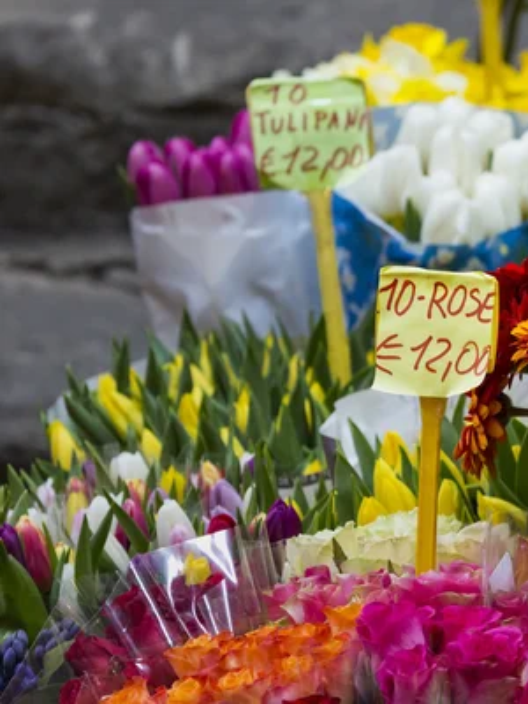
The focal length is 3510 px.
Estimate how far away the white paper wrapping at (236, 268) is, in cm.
432.3
